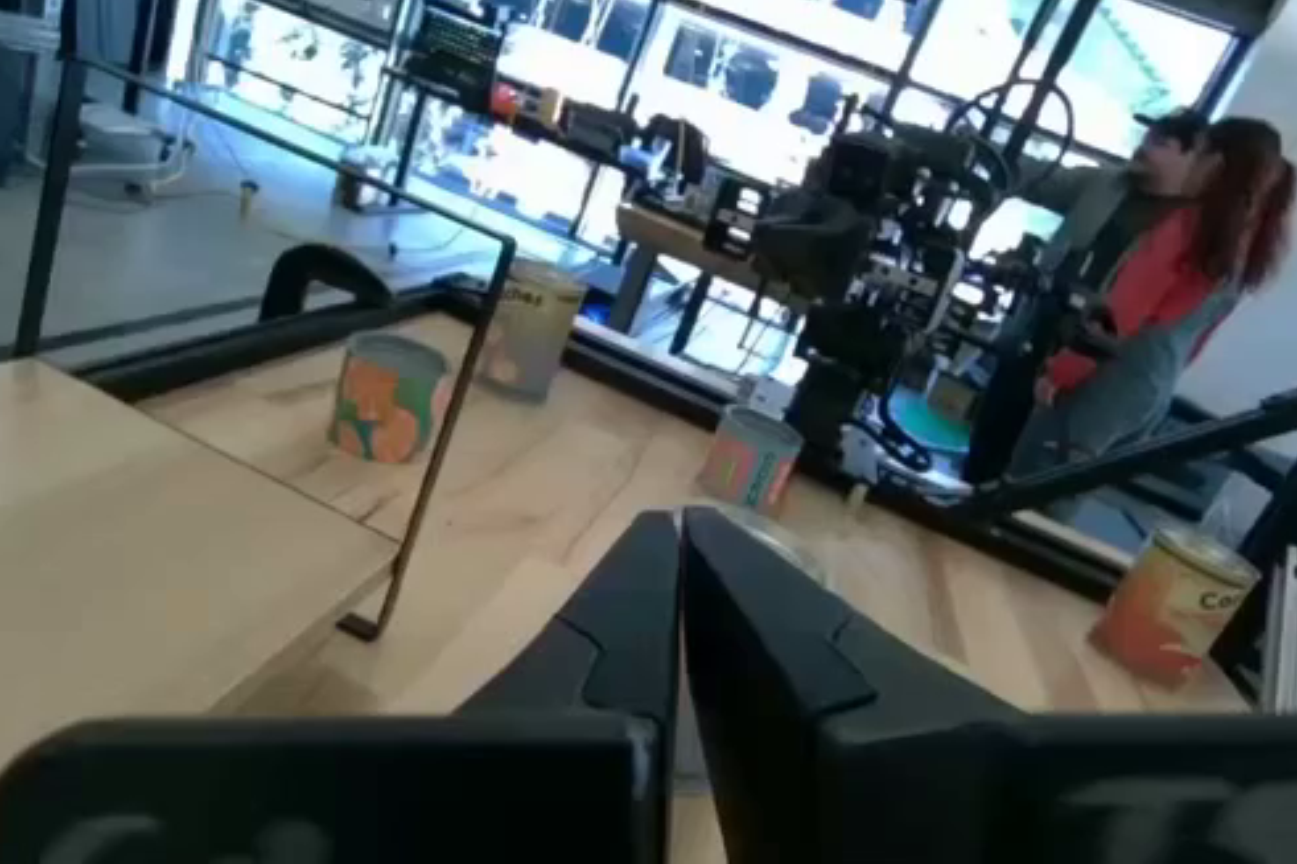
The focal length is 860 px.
length of the can near (1190, 582): 106mm
the can near (1190, 582) depth from viewpoint: 574mm
